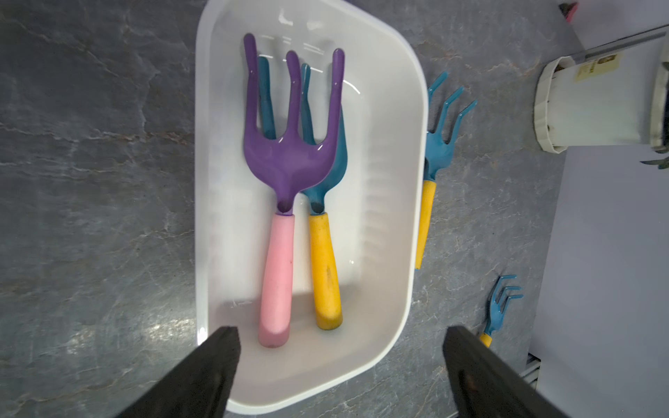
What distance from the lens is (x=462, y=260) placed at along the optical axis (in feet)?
1.18

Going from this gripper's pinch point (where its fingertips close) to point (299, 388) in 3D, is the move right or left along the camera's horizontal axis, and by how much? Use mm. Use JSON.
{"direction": "left", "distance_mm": 27}

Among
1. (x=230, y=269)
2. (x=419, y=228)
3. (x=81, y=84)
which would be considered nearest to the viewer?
(x=81, y=84)

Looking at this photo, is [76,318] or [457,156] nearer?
[76,318]

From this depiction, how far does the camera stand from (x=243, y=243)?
0.632ft

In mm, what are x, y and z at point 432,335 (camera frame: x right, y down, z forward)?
(138, 176, 341)

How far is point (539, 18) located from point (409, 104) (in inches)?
16.19

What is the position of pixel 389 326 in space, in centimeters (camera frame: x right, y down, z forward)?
(4.7, 10.1, 21.0)

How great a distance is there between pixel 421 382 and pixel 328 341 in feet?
0.74

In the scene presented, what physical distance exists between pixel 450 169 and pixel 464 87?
0.343 ft

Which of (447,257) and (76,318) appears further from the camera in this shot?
(447,257)

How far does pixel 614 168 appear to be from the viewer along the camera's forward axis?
48.3 centimetres

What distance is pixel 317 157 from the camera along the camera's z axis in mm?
181

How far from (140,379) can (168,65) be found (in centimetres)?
20.5

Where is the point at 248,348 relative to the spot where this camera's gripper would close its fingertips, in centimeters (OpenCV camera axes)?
(-6.9, 5.4, 8.8)

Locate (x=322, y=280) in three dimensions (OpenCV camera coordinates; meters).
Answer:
(-0.013, 0.062, 0.208)

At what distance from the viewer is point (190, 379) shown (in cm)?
7.3

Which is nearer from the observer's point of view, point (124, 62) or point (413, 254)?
point (124, 62)

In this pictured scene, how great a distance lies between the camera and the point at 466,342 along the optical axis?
80mm

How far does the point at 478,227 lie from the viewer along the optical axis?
37.2 cm

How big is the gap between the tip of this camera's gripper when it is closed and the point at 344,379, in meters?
0.11

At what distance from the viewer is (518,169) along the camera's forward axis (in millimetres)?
420

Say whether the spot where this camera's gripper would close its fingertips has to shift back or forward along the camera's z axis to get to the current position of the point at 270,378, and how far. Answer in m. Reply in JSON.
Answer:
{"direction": "forward", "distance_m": 0.069}

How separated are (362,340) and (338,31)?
0.23 m

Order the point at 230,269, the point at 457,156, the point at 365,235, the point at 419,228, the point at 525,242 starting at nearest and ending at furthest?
the point at 230,269 < the point at 365,235 < the point at 419,228 < the point at 457,156 < the point at 525,242

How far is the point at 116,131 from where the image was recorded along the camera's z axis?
14.7cm

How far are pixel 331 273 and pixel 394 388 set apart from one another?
215 mm
